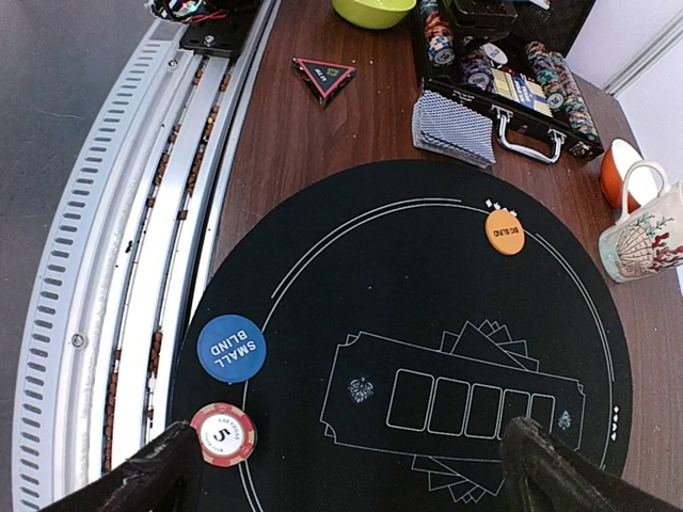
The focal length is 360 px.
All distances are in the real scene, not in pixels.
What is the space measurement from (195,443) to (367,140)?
30.5 cm

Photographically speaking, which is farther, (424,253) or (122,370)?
(424,253)

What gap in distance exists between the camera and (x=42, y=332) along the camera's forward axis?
20.1 cm

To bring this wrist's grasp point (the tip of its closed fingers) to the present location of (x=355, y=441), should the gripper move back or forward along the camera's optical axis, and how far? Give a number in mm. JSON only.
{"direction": "forward", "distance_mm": 148}

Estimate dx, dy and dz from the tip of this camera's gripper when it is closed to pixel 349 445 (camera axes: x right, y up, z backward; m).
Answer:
(0.000, -0.084, -0.146)

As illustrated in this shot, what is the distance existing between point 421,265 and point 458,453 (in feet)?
0.535

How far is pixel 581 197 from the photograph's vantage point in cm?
40.9

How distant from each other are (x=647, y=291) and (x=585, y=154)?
22.0 cm

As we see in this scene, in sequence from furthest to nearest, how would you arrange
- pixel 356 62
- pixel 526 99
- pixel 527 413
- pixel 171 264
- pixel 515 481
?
pixel 526 99 > pixel 356 62 > pixel 527 413 > pixel 171 264 > pixel 515 481

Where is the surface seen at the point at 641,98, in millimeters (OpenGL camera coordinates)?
(628, 330, -543)

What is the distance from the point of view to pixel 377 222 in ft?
1.005

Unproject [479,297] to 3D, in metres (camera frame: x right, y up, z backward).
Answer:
(0.119, -0.039, -0.309)

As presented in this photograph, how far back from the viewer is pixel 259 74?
33.4 centimetres

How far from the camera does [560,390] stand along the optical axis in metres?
0.300

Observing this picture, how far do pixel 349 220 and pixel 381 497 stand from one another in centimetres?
22.3

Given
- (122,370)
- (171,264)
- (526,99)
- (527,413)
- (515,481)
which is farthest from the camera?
(526,99)

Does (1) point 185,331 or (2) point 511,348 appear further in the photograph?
(2) point 511,348

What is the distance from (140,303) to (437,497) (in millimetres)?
272

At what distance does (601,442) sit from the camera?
29.3 centimetres

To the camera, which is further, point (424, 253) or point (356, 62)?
point (356, 62)

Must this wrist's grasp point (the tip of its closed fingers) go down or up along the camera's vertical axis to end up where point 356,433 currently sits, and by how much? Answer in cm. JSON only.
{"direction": "down", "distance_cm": 7.6}

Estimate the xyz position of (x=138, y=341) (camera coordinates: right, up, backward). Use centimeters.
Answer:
(-14.9, -6.3, -22.5)

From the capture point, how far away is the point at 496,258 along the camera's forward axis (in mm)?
328

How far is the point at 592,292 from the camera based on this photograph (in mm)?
355

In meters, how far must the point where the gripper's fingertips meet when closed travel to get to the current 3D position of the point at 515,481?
0.048

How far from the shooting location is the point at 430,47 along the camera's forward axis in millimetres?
370

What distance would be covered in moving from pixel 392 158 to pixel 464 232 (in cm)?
9.8
